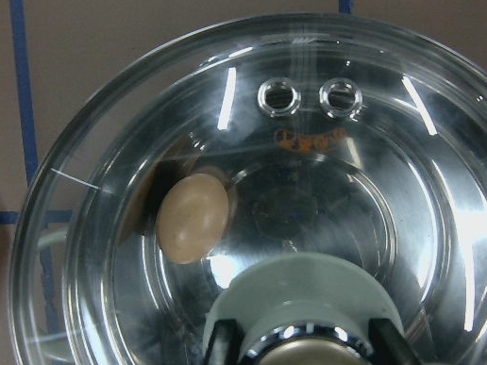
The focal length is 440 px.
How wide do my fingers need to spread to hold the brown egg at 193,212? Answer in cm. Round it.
4 cm
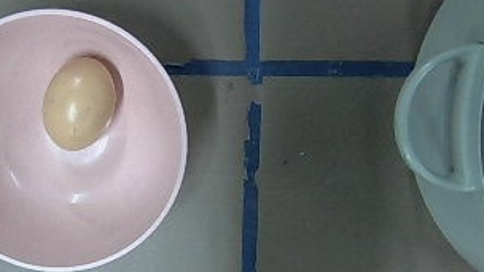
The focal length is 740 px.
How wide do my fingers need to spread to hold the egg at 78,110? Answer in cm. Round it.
4 cm
